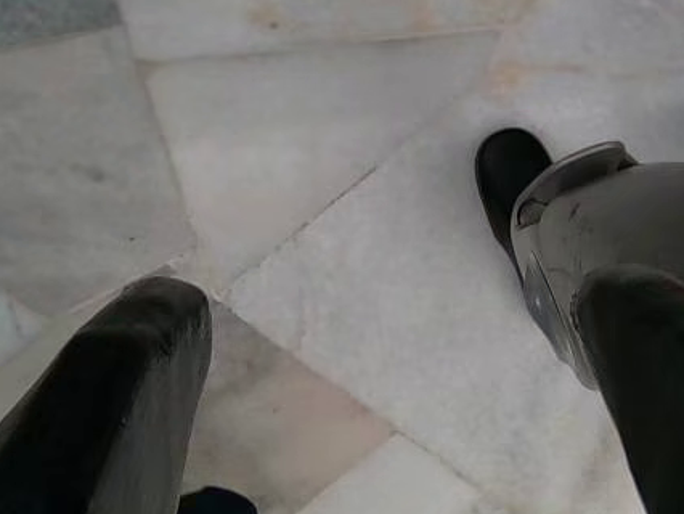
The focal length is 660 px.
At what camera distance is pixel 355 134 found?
2.010 ft

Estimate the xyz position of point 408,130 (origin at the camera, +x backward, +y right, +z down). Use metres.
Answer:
(-0.605, 0.062, -0.117)

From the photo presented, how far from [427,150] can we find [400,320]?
16.7 cm

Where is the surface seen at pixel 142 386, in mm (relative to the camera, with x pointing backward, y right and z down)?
(-69, -21, 14)

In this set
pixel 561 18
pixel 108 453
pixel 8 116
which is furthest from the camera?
pixel 8 116

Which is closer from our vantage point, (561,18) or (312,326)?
(561,18)

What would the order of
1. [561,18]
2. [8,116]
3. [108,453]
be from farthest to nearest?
[8,116] → [561,18] → [108,453]

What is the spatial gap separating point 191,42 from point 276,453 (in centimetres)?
42.4

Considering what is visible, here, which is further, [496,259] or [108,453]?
[496,259]

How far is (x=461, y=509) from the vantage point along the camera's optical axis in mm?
672

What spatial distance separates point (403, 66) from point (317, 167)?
0.123 meters

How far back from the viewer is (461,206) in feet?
2.007

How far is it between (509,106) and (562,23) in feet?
0.274

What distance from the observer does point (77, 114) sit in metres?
0.643

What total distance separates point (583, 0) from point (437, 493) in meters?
0.495

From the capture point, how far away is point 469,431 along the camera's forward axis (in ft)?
2.142

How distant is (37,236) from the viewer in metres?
0.680

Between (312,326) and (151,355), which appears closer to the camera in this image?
(151,355)

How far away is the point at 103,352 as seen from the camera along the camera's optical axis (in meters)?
0.071

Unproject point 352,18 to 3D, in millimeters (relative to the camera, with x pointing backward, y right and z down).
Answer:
(-592, 10, -216)

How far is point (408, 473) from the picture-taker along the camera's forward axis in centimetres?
67.3

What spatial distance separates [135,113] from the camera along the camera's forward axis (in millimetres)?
635

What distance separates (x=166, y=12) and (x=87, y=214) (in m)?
0.215
